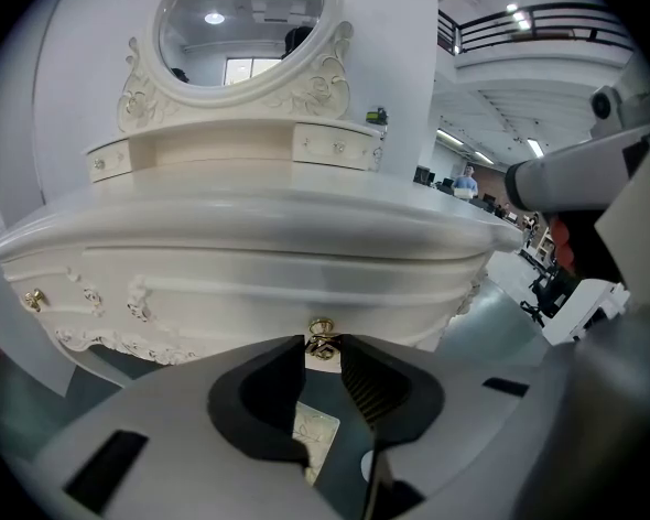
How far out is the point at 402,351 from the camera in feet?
0.24

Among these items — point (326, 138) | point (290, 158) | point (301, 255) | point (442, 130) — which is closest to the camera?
point (301, 255)

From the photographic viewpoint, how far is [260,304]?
0.10m

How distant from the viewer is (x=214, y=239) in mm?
75

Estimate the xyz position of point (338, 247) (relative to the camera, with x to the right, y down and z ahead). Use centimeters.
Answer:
(0.8, -0.7, 9.1)

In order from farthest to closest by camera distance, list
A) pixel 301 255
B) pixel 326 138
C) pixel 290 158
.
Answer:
pixel 290 158
pixel 326 138
pixel 301 255

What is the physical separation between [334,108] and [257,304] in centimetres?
47.4

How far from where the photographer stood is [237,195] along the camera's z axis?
7.1cm

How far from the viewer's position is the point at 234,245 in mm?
79

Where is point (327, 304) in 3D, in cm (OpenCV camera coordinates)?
(0.2, 2.8, 10.2)

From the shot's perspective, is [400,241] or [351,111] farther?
[351,111]

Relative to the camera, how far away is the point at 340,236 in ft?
0.26

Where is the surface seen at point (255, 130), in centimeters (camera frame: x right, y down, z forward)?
(-15.1, -28.0, 28.9)

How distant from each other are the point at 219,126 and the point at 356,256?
14.74 inches

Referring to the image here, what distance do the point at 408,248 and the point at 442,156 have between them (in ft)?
20.11

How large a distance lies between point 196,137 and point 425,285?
51.3cm

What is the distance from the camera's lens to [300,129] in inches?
10.57

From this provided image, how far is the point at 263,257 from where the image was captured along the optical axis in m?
0.09

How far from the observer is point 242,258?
0.291 ft

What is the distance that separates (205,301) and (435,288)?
0.16m

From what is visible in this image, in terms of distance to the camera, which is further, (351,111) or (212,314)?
(351,111)

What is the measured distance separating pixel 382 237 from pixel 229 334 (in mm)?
125
